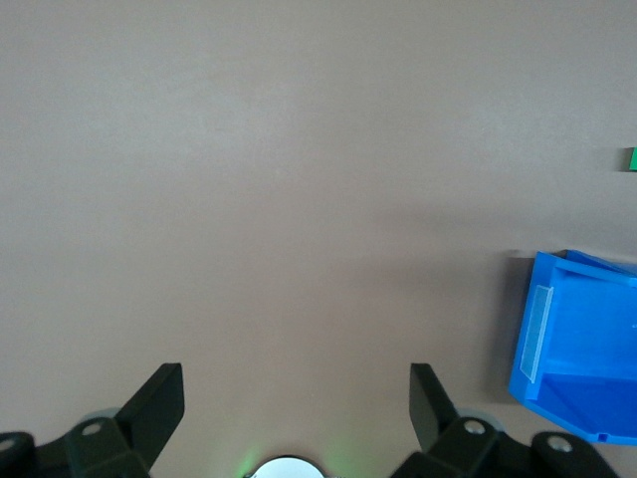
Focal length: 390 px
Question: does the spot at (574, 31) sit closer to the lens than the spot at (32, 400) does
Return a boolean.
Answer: true

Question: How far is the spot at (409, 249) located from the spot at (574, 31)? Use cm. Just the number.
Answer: 39.5

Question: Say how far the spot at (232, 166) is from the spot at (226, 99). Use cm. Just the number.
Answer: 10.2

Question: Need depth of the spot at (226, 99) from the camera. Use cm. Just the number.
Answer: 58.7

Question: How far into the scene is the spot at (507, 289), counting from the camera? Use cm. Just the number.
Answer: 63.9

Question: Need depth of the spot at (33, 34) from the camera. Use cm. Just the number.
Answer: 57.6

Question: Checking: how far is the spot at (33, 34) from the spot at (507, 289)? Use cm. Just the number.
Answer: 84.0

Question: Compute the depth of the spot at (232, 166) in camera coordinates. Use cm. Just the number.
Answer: 60.8

